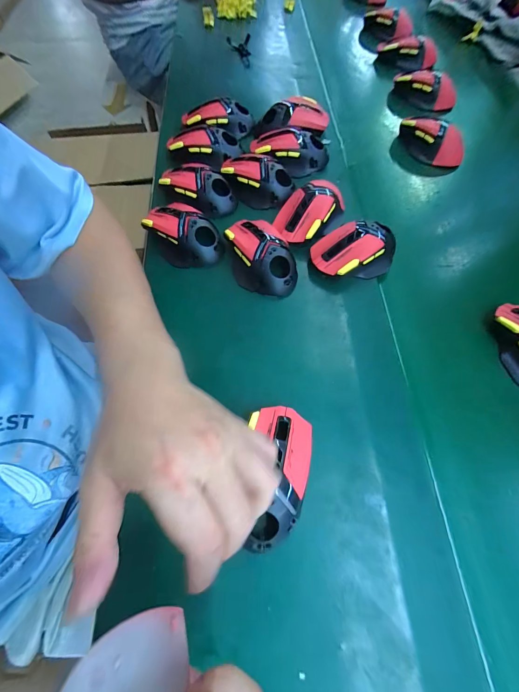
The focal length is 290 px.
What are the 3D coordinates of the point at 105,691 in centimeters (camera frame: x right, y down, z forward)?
(-7.0, 15.7, 13.2)

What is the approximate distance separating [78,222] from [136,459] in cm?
22.9

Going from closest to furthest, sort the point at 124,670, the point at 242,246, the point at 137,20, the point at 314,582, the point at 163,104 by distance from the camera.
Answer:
the point at 124,670 → the point at 314,582 → the point at 242,246 → the point at 137,20 → the point at 163,104

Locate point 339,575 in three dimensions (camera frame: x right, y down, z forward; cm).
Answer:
(6.7, 19.2, 24.2)

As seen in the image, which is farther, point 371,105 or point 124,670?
point 371,105

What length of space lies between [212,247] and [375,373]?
246 millimetres

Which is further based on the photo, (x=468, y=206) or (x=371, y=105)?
(x=468, y=206)

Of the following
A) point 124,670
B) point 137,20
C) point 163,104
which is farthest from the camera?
point 163,104

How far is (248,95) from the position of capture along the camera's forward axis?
0.607 meters

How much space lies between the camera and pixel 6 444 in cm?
25.9

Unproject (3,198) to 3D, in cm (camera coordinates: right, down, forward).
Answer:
(-18.7, -10.8, 21.2)

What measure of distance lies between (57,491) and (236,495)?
207 mm

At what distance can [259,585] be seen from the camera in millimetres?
238

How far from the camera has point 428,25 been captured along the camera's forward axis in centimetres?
74.4

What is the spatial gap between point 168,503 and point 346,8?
1.189 m

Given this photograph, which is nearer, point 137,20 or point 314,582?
point 314,582

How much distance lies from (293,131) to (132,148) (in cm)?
36.0

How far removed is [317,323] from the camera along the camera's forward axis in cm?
33.9

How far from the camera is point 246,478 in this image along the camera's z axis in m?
0.181

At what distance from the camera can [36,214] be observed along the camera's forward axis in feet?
0.777

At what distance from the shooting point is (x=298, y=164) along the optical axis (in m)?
0.433

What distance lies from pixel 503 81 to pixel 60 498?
3.396 ft

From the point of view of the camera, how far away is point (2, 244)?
233 mm
